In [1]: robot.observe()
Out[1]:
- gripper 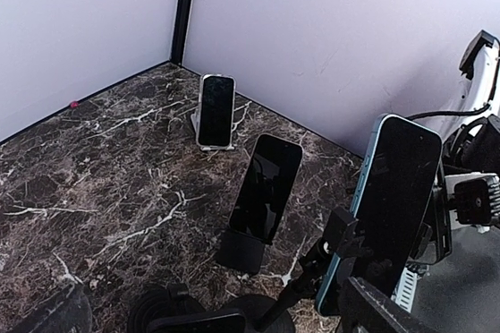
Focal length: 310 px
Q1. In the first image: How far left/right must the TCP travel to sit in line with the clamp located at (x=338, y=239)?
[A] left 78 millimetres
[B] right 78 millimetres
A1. [B]

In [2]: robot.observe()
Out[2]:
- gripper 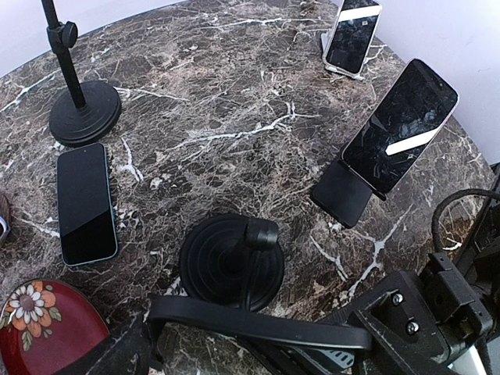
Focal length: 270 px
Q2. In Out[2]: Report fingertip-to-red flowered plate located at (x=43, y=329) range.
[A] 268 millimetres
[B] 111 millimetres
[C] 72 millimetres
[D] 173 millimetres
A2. [A]

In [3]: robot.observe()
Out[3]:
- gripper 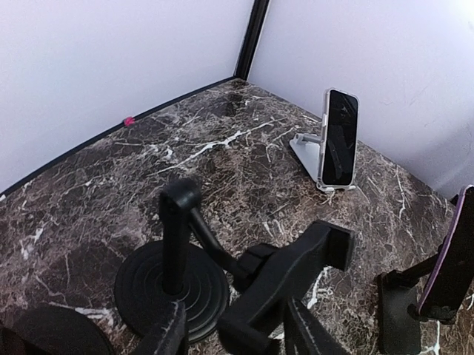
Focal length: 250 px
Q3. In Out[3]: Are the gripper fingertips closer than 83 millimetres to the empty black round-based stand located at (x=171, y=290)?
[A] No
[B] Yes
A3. [A]

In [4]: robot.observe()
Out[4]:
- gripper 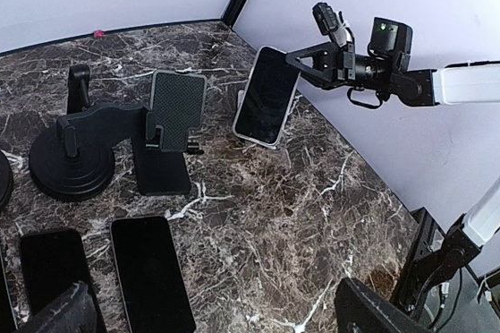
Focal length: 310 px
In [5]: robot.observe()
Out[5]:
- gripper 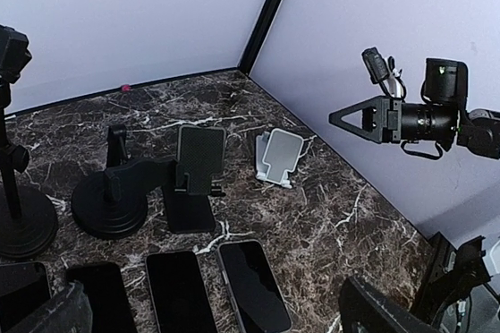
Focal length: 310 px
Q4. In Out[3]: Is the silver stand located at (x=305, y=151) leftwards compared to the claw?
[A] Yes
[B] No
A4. [B]

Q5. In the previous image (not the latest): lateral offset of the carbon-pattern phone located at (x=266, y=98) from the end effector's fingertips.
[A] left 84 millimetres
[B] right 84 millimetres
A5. [B]

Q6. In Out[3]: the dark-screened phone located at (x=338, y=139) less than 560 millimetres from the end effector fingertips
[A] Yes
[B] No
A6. [A]

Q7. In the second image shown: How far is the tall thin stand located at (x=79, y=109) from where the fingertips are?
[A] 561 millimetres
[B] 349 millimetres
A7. [B]

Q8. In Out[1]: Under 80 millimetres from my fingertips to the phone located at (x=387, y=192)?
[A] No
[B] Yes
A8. [A]

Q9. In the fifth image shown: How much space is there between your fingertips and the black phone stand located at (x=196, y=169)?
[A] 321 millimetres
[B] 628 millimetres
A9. [A]

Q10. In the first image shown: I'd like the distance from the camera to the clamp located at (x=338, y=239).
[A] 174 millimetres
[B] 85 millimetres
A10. [A]

